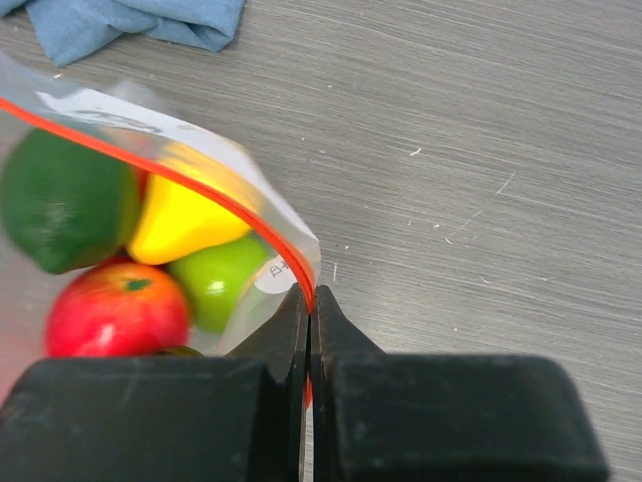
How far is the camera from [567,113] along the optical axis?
0.38 metres

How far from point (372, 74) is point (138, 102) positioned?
21.8cm

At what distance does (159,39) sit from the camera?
36.2cm

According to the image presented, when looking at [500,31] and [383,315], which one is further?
[500,31]

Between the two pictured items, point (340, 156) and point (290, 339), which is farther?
point (340, 156)

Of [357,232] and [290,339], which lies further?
[357,232]

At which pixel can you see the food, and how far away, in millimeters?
[181, 215], 226 millimeters

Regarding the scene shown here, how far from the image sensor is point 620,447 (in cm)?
35.9

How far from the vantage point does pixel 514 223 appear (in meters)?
0.37

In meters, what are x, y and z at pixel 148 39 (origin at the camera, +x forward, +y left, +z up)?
(0.361, 0.154, 0.191)

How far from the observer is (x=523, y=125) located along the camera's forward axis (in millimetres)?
380

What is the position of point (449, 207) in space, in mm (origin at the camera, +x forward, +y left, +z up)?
(368, -126, 36)

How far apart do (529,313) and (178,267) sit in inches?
12.30

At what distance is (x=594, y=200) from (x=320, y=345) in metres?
0.40

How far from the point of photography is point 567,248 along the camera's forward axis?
37.3 centimetres

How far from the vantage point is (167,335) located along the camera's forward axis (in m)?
0.22

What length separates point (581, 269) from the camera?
14.63 inches

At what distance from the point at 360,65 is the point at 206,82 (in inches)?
5.75
